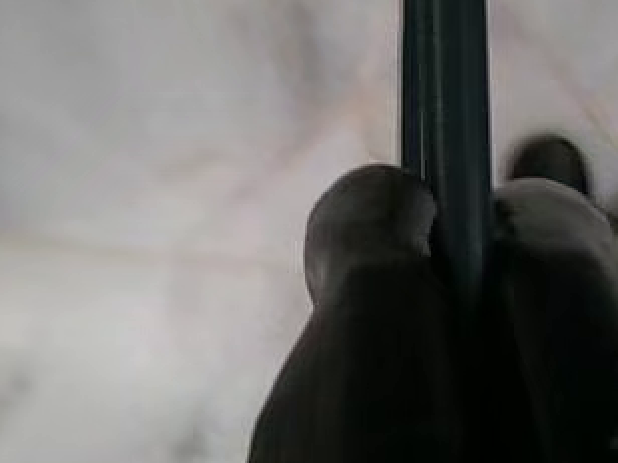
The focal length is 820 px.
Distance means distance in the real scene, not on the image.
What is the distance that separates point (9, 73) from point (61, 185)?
100 mm

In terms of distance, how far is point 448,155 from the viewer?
0.279 ft

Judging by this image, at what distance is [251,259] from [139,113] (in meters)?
0.148

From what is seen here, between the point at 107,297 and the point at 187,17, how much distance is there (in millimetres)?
239

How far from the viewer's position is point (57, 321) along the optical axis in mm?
707

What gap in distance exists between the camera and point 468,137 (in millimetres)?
85

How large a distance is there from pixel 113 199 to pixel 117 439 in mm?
203

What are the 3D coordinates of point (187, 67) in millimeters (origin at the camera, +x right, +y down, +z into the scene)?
(-95, -130, 650)

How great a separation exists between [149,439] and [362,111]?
32.7 centimetres

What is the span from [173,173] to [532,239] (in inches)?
23.82

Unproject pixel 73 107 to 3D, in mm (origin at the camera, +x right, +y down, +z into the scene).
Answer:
(-188, -101, 673)

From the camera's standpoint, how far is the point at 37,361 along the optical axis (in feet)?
2.352

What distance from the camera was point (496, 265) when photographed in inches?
3.02

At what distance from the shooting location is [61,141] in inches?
26.77

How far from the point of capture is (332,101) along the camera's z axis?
2.077ft

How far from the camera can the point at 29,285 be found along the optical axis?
70.7cm

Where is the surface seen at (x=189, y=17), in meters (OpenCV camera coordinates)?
(-0.093, -0.169, 0.643)

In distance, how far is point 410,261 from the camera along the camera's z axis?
0.075 metres

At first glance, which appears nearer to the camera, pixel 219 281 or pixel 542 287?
pixel 542 287
